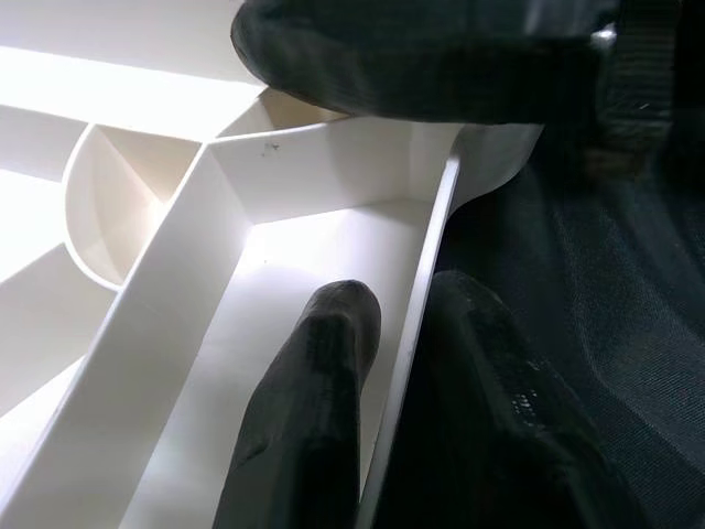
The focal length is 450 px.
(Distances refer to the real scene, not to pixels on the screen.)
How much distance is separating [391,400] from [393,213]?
8.9cm

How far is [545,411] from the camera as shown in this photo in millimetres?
58

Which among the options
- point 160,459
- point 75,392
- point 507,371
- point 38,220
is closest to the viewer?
point 507,371

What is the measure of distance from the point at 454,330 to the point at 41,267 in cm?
12.3

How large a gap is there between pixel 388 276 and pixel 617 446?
0.245ft

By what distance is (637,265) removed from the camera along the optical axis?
0.13 meters

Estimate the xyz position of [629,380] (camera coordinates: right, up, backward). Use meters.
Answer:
(0.069, -0.030, -0.113)

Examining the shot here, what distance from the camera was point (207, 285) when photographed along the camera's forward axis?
13.8 cm

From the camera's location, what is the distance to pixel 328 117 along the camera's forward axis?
139 millimetres

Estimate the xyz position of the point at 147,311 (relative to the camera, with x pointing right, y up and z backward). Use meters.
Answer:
(-0.053, -0.012, -0.111)

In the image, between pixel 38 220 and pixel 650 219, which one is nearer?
pixel 650 219

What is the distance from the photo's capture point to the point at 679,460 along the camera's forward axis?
0.10 metres

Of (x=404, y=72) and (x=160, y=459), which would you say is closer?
(x=404, y=72)

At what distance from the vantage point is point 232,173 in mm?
138

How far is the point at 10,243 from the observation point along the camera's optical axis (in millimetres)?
167

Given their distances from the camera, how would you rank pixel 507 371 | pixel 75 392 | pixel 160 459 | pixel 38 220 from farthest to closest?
pixel 38 220 → pixel 160 459 → pixel 75 392 → pixel 507 371

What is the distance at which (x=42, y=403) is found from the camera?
0.14 meters

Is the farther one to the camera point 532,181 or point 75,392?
point 532,181

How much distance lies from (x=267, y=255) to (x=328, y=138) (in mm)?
49

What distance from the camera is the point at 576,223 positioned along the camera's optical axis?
135mm

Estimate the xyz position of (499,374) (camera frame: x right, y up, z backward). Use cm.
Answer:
(2.0, -1.6, -6.2)

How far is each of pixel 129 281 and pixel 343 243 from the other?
6.7cm
